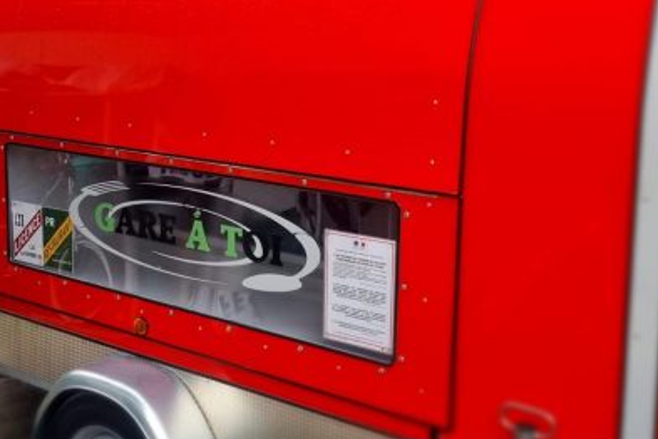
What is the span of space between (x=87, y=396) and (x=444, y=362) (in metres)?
1.46

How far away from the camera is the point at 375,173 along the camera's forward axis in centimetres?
290

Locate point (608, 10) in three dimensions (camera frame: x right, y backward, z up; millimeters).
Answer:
(667, -2493, 503)

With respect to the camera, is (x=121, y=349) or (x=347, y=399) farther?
(x=121, y=349)

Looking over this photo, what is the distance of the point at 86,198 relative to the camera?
3.70m

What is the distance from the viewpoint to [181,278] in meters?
3.49

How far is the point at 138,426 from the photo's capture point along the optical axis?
3.47 metres

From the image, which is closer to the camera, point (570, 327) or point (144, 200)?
point (570, 327)

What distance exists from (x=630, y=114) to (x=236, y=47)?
123cm

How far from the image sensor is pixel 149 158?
3416mm

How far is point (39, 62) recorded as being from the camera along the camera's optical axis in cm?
369

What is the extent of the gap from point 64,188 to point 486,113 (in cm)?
177

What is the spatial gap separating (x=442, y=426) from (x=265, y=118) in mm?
1031

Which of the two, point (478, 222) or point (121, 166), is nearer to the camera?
point (478, 222)

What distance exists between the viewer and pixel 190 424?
11.4ft

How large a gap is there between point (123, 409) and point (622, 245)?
181 cm

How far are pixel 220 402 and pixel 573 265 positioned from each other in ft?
4.50

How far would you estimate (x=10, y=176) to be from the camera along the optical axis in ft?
12.7

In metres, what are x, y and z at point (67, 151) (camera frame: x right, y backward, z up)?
(-0.97, -3.68, 0.25)

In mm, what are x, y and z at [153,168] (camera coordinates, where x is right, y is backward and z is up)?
(-609, -3472, 175)

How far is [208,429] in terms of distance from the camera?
351 centimetres
